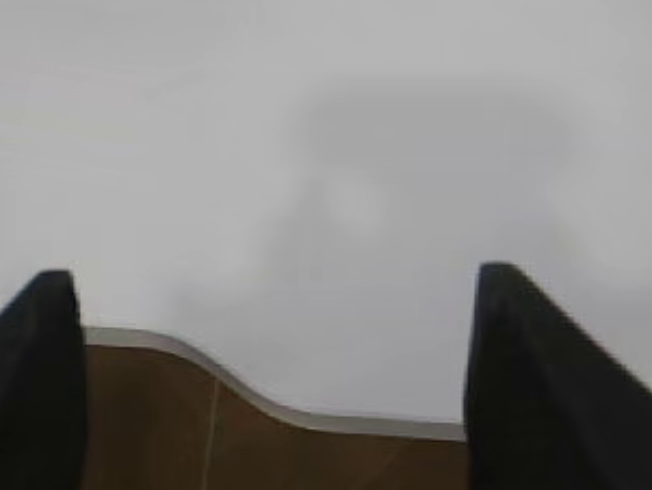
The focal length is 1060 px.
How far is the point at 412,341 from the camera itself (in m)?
0.356

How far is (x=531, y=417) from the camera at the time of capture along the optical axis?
10.0 centimetres

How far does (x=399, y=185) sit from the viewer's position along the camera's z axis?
0.384m

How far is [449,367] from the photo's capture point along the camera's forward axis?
1.154ft

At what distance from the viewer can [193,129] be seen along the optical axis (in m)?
0.397

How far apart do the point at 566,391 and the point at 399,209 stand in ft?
0.939

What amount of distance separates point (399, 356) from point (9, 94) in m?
0.183

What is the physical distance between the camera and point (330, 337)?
357mm

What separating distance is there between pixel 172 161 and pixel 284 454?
909 millimetres

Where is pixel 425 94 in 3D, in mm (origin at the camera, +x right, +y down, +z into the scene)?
(38, -57, 401)

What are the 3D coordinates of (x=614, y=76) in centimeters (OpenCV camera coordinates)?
(10.9, -6.4, 40.3)

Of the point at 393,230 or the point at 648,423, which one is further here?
the point at 393,230

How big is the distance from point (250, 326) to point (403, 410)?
5.7 centimetres

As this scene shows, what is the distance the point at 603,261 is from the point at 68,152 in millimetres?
196

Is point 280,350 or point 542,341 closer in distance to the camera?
point 542,341

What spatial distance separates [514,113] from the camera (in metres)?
0.397

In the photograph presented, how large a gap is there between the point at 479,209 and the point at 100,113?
147 millimetres

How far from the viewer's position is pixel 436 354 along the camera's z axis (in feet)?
1.160

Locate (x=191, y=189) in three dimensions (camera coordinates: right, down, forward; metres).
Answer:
(-0.049, -0.020, 0.385)

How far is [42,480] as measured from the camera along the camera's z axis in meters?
0.104
